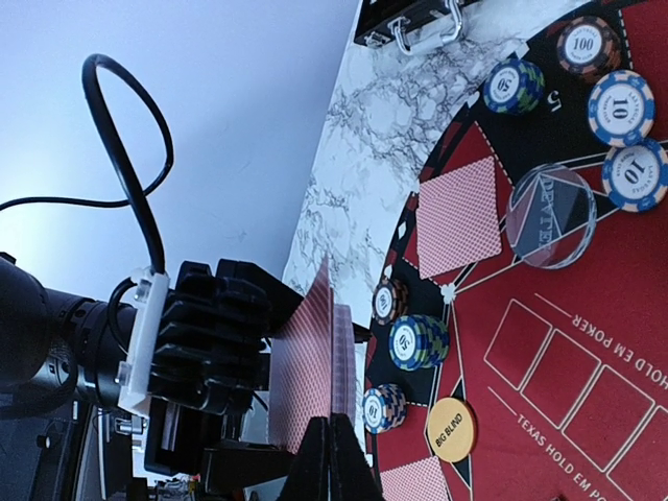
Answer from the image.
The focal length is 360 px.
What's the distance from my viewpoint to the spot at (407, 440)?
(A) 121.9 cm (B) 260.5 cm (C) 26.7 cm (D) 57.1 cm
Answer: C
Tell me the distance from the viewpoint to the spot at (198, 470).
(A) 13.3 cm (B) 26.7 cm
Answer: A
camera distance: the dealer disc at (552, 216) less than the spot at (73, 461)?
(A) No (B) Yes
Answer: B
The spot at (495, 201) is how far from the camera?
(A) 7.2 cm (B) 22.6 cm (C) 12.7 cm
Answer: B
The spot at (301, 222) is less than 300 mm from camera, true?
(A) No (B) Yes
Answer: A
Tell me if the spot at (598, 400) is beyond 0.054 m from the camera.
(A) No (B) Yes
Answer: B
